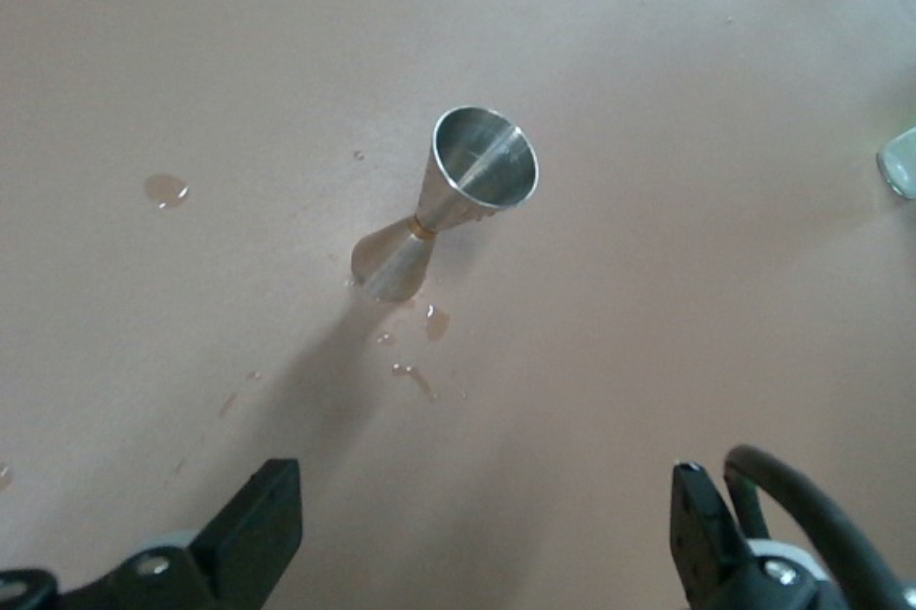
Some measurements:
gripper-frame in-plane end effector move to the shiny metal cone-shaped cup seen at column 482, row 168: 0.9 cm left and 9.1 cm up
remaining fingertip advance to the shiny metal cone-shaped cup seen at column 482, row 168: 11.8 cm
